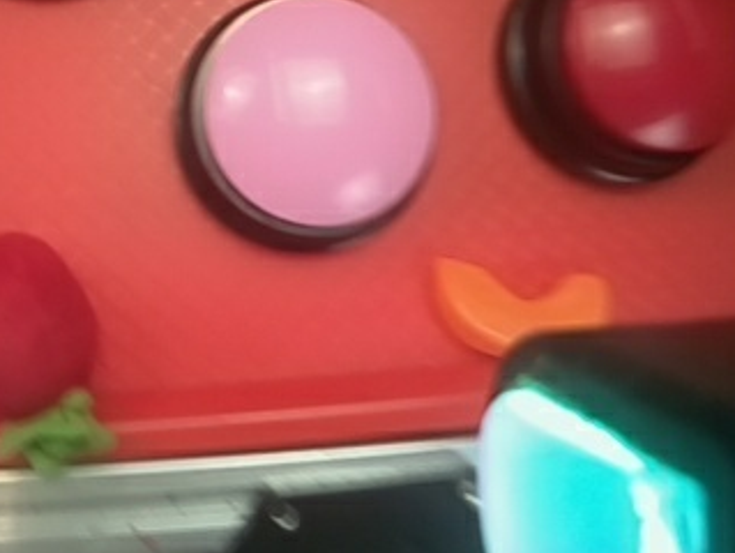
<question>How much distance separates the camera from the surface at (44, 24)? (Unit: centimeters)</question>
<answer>23.5 cm</answer>
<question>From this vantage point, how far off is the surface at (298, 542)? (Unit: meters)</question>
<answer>0.238 m</answer>
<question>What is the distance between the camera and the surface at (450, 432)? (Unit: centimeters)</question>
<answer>26.5 cm</answer>
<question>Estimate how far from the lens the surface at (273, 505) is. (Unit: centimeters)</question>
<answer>23.9 cm</answer>
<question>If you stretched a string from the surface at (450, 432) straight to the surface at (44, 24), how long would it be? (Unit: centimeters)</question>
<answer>19.3 cm</answer>
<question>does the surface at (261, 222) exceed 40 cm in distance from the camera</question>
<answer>no</answer>
